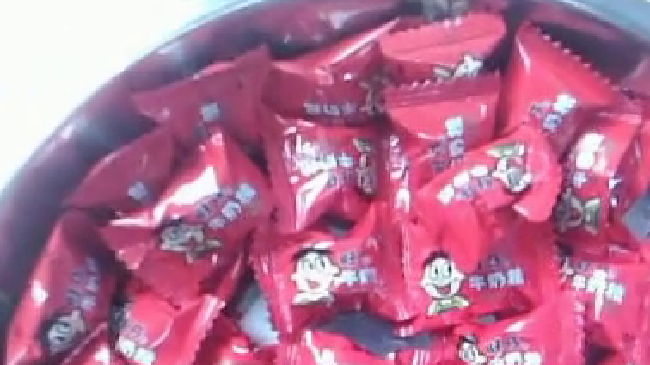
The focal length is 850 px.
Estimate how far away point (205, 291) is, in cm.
21.1
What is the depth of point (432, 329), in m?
0.22
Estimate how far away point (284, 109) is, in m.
0.21
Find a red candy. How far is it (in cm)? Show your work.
Position in the image: (67, 298)
Edges: (24, 295), (95, 326)
Size in pixels = sqrt((95 - 24)^2 + (326 - 295)^2) = 77 px
Physical size: about 1.8 cm
Distance = focal length * physical size / size in pixels = 850 * 1.8 / 77 = 19.9 cm
